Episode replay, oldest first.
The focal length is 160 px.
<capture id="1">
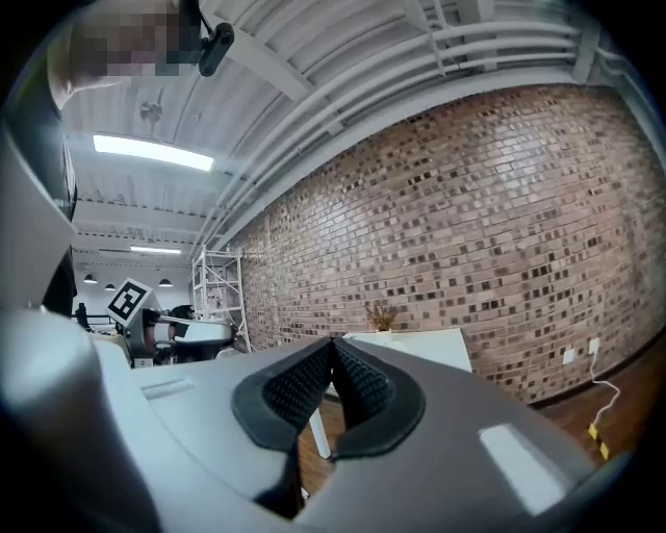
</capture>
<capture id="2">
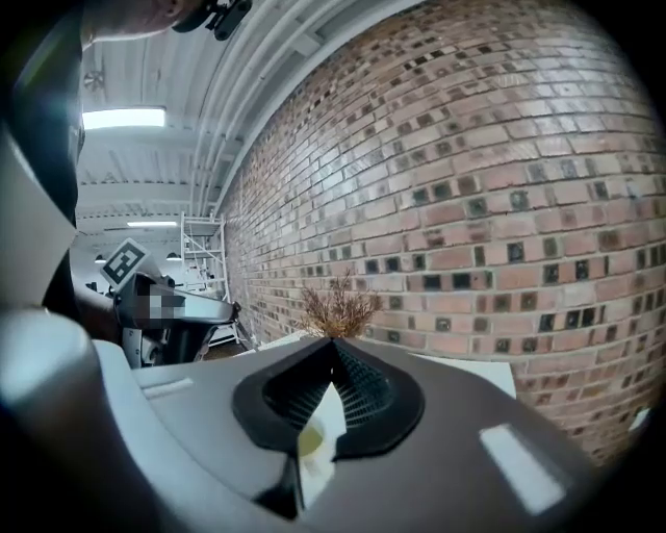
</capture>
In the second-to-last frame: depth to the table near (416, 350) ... 68.9 cm
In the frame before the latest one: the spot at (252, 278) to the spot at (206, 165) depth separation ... 107.3 cm
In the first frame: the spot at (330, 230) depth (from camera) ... 137.4 cm
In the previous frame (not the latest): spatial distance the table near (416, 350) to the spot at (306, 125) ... 183.3 cm
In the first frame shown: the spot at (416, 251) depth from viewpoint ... 95.3 cm
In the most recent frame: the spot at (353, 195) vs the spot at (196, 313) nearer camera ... the spot at (196, 313)
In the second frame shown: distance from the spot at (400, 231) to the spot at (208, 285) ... 380.2 cm
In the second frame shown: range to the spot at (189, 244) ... 183.9 cm
